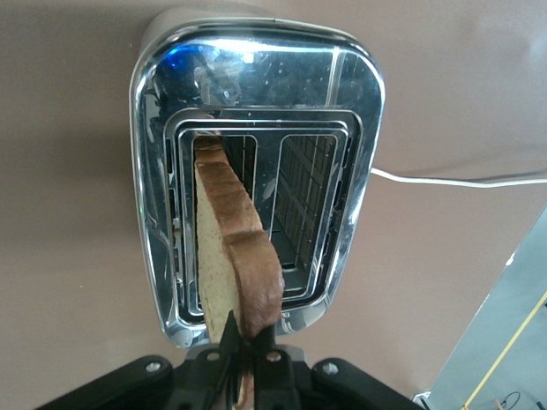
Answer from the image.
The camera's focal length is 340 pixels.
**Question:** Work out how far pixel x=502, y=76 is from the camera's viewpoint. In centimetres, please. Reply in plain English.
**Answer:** The z-distance from the camera to pixel x=502, y=76 is 45.0 centimetres.

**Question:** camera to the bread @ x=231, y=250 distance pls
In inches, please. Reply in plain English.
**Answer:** From where the picture was taken, the bread @ x=231, y=250 is about 5.4 inches away.

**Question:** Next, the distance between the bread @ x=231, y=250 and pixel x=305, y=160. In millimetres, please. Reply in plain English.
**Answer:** From the bread @ x=231, y=250 to pixel x=305, y=160 it is 146 millimetres.

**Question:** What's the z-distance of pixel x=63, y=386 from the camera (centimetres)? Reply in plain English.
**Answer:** The camera is separated from pixel x=63, y=386 by 51.4 centimetres.

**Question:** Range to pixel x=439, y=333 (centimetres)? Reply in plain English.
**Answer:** The estimated depth of pixel x=439, y=333 from the camera is 77.3 centimetres.

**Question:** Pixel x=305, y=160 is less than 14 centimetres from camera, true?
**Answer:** No

